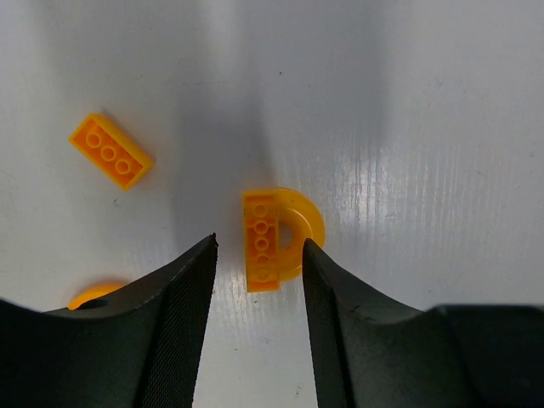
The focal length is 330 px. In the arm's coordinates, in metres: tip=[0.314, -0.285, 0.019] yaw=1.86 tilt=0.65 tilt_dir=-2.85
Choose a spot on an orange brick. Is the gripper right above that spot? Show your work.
Orange brick: at (111, 152)
Spot straight below the gripper: (258, 241)
Error right in the picture ≈ -0.064 m
Error up in the picture ≈ 0.040 m
Picture right, in the arm's axes = (cos(yaw), sin(yaw)) = (cos(1.86), sin(1.86)) = (-0.285, 0.958)
Picture up, in the arm's axes = (-sin(yaw), cos(yaw)) = (-0.958, -0.285)
Move = error right * picture right + error up * picture up = -0.064 * (-0.285, 0.958) + 0.040 * (-0.958, -0.285) = (-0.020, -0.073) m
Goal = tip + move = (0.314, -0.285) + (-0.020, -0.073) = (0.294, -0.358) m
Distance to move = sqrt((-0.020)^2 + (-0.073)^2) = 0.076 m
Lined up (within 0.02 m)? 0.076 >= 0.02, so no
